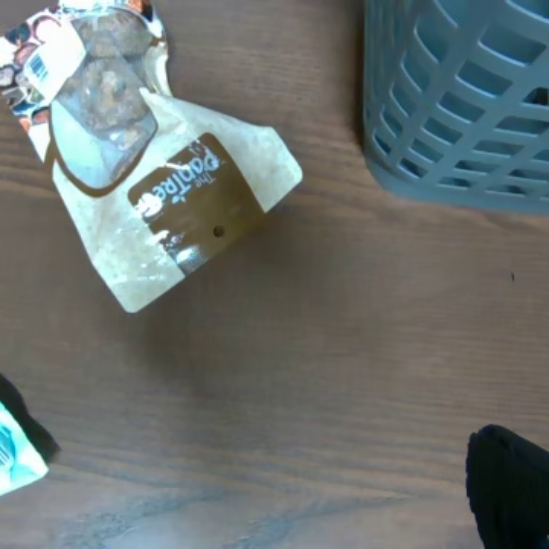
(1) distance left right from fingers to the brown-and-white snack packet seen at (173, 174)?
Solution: 3.3 cm to the left
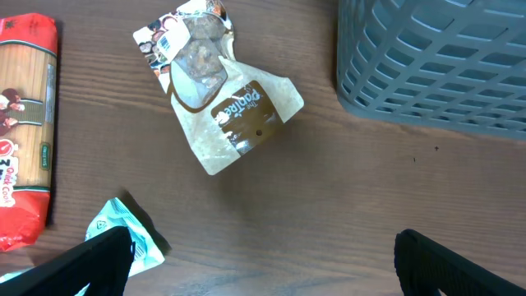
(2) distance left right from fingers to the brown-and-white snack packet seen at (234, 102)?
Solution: 3.6 cm to the left
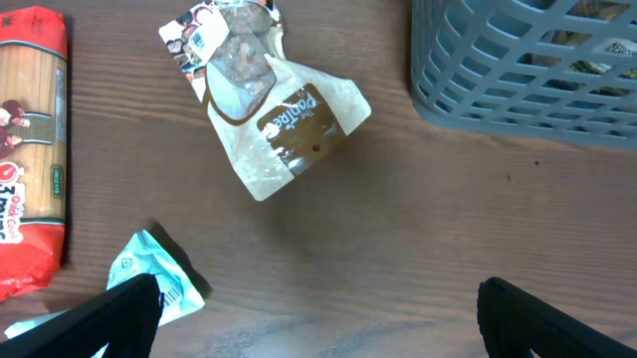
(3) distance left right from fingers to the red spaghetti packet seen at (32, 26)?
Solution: 29.3 cm to the left
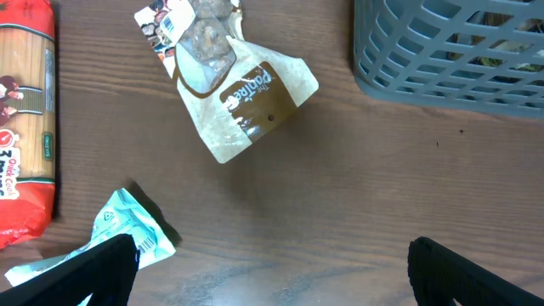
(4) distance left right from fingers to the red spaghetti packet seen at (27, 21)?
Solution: 28.7 cm to the left
